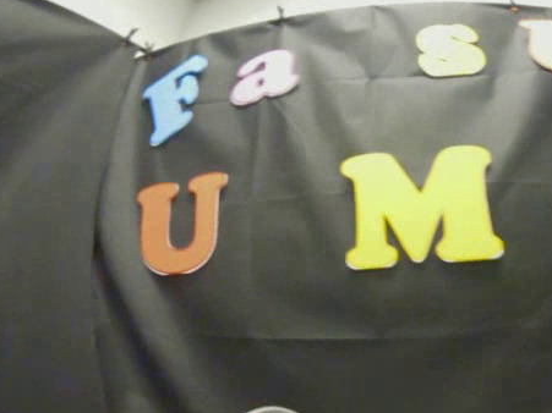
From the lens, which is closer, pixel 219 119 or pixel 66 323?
pixel 66 323

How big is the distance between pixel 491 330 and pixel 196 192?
3.114ft

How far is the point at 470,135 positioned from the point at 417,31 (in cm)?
47.0

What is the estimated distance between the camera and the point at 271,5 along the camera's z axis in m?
1.484

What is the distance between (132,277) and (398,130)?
0.931 meters

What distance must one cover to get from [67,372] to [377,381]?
0.912 meters

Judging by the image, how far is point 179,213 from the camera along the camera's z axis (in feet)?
4.020

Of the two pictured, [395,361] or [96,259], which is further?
[96,259]

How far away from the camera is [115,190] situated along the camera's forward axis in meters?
1.304

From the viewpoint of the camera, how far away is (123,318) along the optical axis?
3.867 feet

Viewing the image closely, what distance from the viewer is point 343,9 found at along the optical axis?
4.130 feet

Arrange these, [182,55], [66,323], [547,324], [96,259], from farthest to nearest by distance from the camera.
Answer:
[182,55], [96,259], [66,323], [547,324]

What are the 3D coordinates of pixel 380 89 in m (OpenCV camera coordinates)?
(0.274, -0.397, 1.076)

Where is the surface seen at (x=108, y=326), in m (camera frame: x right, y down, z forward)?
(-0.578, 0.404, 1.158)

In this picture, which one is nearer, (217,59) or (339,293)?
(339,293)

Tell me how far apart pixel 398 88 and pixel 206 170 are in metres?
0.636

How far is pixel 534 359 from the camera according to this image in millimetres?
723

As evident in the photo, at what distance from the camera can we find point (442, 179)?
93.0cm

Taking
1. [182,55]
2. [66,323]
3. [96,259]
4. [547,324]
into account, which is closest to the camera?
[547,324]

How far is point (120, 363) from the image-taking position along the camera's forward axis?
1.123m

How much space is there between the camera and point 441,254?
34.70 inches

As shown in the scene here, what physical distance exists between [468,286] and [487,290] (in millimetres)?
50

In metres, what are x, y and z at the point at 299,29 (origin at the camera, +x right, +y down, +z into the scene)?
(0.029, -0.735, 1.296)
